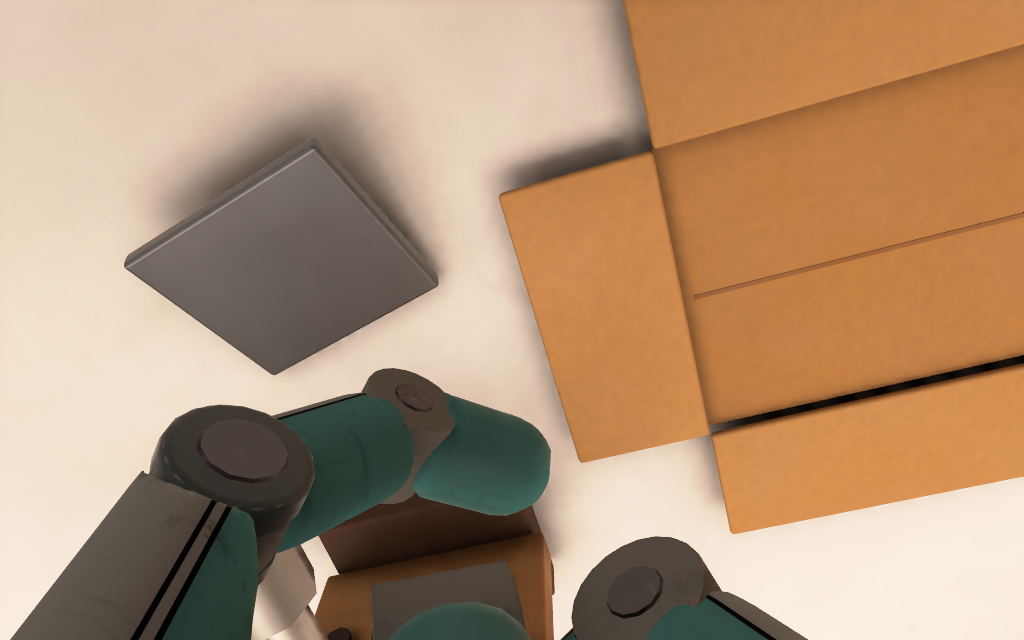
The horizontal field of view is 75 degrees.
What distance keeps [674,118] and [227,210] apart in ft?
0.536

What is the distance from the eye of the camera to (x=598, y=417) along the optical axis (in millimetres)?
293

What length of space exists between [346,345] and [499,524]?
0.109 m

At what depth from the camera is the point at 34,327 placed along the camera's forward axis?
301 millimetres

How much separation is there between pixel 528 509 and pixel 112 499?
0.214 metres

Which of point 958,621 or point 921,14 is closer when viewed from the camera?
point 921,14

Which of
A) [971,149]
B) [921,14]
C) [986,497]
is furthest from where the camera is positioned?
[986,497]

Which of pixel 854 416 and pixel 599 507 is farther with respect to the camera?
pixel 599 507

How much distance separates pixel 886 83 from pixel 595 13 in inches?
4.22

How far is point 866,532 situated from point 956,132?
0.201 m

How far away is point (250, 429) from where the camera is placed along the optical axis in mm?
100

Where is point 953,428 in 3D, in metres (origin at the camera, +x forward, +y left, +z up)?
(0.291, -0.193, -0.047)

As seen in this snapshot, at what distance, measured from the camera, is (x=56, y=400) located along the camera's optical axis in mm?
317

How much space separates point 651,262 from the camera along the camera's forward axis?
262 mm

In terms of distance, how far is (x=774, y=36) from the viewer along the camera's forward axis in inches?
8.92

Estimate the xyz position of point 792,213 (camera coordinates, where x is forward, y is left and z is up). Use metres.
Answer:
(0.259, -0.109, 0.041)

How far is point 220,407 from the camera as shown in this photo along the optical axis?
0.102 meters

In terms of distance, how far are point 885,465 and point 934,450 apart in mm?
21

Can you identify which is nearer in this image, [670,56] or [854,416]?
[670,56]

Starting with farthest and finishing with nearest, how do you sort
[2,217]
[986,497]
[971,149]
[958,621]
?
[958,621] > [986,497] > [2,217] > [971,149]

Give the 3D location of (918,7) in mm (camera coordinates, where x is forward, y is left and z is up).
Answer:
(222, -135, 104)

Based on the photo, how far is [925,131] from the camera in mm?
245

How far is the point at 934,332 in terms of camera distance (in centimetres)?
27.9
